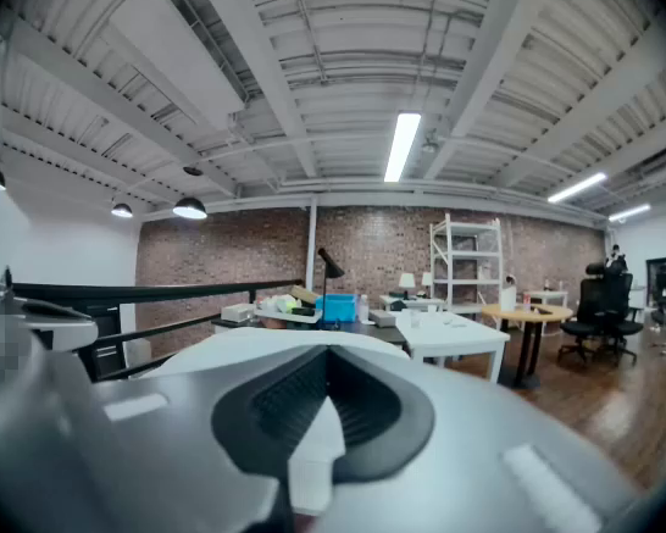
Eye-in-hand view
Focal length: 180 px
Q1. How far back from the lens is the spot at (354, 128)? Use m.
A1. The camera depth at the spot at (354, 128) is 2.04m.

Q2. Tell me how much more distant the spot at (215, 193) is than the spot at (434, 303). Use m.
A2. Along the optical axis, the spot at (215, 193) is offset behind the spot at (434, 303) by 1.48m.

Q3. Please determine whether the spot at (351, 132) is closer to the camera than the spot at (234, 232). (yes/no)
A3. yes

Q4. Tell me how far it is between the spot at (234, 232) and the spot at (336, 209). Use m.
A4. A string stretched from the spot at (234, 232) to the spot at (336, 209) would measure 2.19m.

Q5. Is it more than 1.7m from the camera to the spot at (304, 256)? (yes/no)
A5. yes

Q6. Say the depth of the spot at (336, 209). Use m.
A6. The camera's distance to the spot at (336, 209) comes out to 3.30m.

